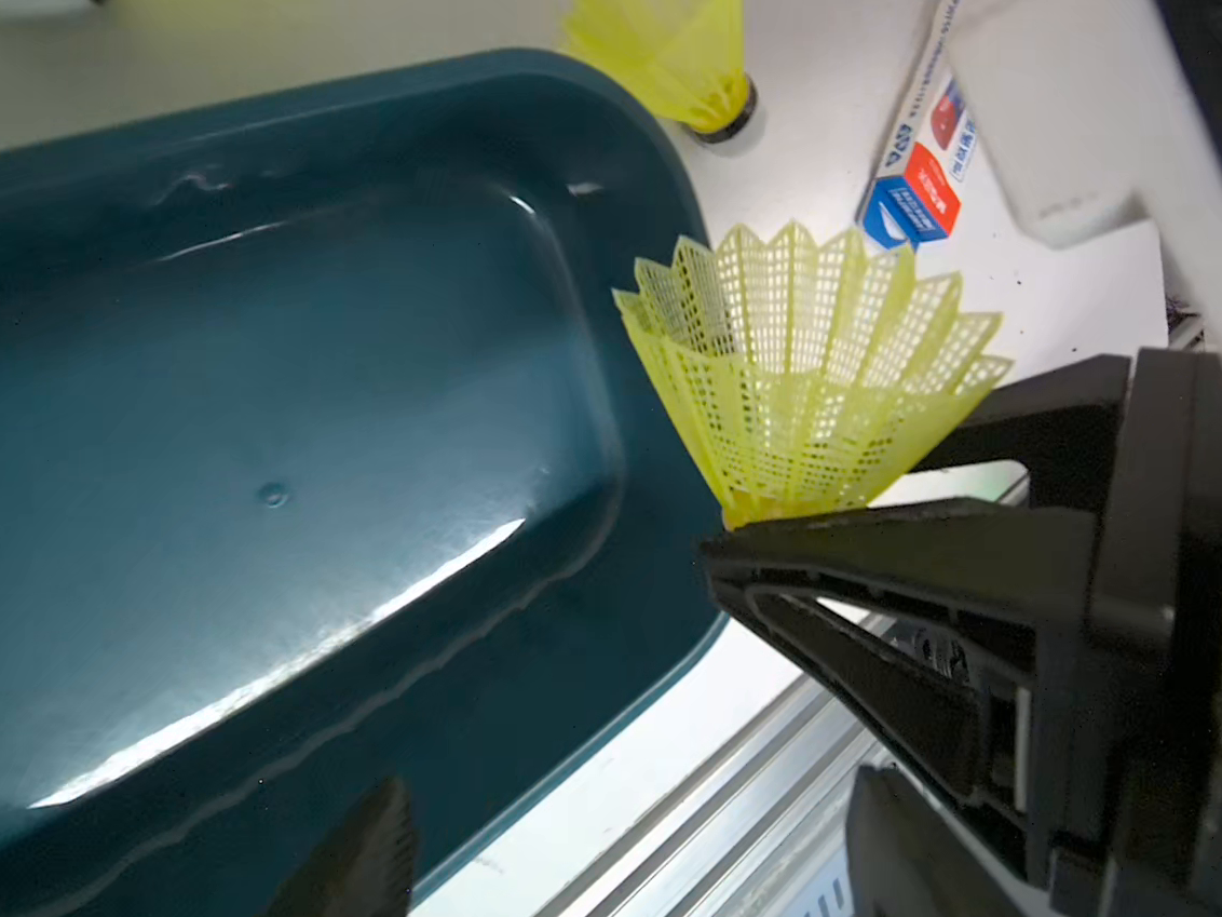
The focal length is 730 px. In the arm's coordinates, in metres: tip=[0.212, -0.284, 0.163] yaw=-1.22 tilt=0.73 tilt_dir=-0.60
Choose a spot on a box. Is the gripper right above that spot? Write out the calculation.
Box: pixel (138, 491)
Going straight down, the gripper lands at: (351, 546)
Gap right in the image ~ -0.051 m
Gap up in the image ~ 0.022 m
Image right, in the arm's axes = (cos(yaw), sin(yaw)) = (cos(-1.22), sin(-1.22)) = (0.344, -0.939)
Image up, in the arm's axes = (-sin(yaw), cos(yaw)) = (0.939, 0.344)
Move = gap right * image right + gap up * image up = -0.051 * (0.344, -0.939) + 0.022 * (0.939, 0.344) = (0.003, 0.055) m
Goal = tip + move = (0.212, -0.284) + (0.003, 0.055) = (0.215, -0.229) m
Distance to move = sqrt(0.003**2 + 0.055**2) = 0.055 m
Lined up (within 0.02 m)? 0.055 >= 0.02, so no
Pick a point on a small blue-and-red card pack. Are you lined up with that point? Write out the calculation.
Small blue-and-red card pack: pixel (940, 124)
Going straight down, the gripper lands at: (351, 546)
Gap right in the image ~ 0.266 m
Gap up in the image ~ 0.150 m
Image right, in the arm's axes = (cos(yaw), sin(yaw)) = (cos(-1.22), sin(-1.22)) = (0.344, -0.939)
Image up, in the arm's axes = (-sin(yaw), cos(yaw)) = (0.939, 0.344)
Move = gap right * image right + gap up * image up = 0.266 * (0.344, -0.939) + 0.150 * (0.939, 0.344) = (0.232, -0.198) m
Goal = tip + move = (0.212, -0.284) + (0.232, -0.198) = (0.444, -0.482) m
Distance to move = sqrt(0.232**2 + (-0.198)**2) = 0.305 m
Lined up (within 0.02 m)? 0.305 >= 0.02, so no
